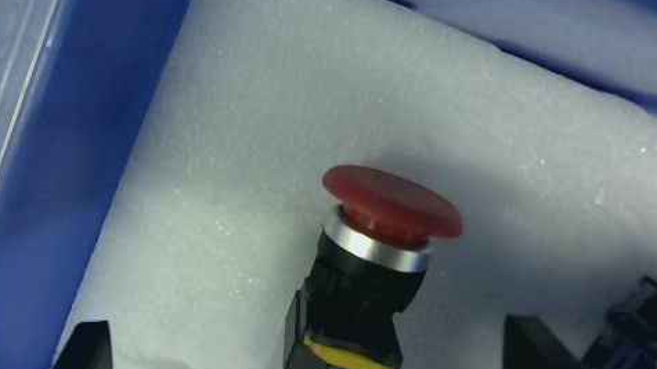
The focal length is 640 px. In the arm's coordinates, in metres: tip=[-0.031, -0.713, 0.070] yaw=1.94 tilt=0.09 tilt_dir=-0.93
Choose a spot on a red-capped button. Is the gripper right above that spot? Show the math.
Red-capped button: pixel (385, 206)
Going straight down, the gripper lands at: (302, 332)
Offset right in the picture ≈ 0.021 m
Offset up in the picture ≈ 0.033 m
Picture right, in the arm's axes = (cos(yaw), sin(yaw)) = (cos(1.94), sin(1.94)) = (-0.361, 0.933)
Picture up, in the arm's axes = (-sin(yaw), cos(yaw)) = (-0.933, -0.361)
Move = offset right · picture right + offset up · picture up = 0.021 · (-0.361, 0.933) + 0.033 · (-0.933, -0.361) = (-0.038, 0.008) m
New position = tip + move = (-0.031, -0.713) + (-0.038, 0.008) = (-0.069, -0.705) m
Distance to move = √((-0.038)² + 0.008²) = 0.039 m
Lined up (within 0.02 m)? 0.039 ≥ 0.02, so no
